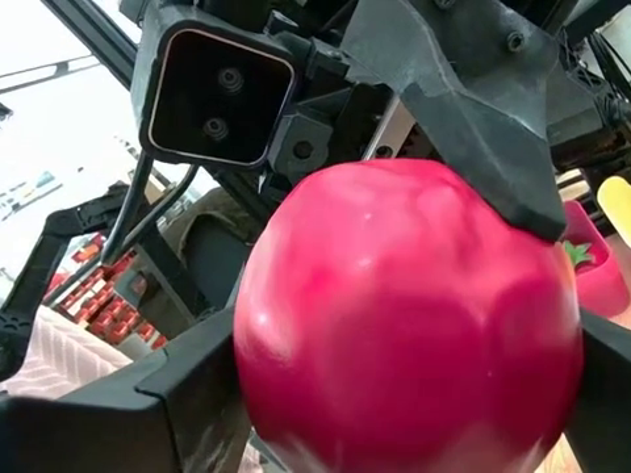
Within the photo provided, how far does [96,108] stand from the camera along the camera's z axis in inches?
163.38

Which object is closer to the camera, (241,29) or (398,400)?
(398,400)

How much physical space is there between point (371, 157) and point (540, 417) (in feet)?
0.33

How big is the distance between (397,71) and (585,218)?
397 millimetres

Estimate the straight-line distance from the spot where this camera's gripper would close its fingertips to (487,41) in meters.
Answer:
0.08

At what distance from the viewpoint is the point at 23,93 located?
375.6cm

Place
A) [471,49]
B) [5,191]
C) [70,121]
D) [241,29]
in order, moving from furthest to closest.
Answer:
[70,121] → [5,191] → [241,29] → [471,49]

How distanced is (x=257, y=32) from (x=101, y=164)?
4405 mm

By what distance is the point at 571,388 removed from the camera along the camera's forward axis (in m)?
0.07

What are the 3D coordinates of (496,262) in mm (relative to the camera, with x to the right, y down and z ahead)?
(29, 4, 66)

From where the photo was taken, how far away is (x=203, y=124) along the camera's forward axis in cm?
15.2

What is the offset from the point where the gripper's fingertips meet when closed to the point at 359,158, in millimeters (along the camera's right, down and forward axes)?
(-6, -47, 47)

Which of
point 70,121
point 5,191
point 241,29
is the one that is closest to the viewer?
point 241,29

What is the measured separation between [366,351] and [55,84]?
15.360 ft

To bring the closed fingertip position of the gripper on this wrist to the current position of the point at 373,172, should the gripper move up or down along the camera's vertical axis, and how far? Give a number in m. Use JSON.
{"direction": "up", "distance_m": 0.031}

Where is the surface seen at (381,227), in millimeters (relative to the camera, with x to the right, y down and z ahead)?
(11, -1, 68)

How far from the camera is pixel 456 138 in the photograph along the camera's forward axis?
0.09 m

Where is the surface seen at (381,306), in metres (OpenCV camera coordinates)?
(0.010, 0.010, 0.063)

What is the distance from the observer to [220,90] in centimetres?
14.7

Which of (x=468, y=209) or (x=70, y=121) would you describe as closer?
(x=468, y=209)

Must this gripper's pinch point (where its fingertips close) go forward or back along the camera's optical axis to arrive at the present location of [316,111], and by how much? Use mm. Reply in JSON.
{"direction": "forward", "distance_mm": 44}

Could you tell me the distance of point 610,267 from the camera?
14.06 inches

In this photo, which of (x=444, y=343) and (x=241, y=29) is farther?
(x=241, y=29)

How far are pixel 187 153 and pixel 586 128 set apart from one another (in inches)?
15.77

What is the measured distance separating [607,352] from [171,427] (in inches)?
2.84

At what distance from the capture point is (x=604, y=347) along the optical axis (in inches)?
2.78

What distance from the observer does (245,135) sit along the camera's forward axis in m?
0.16
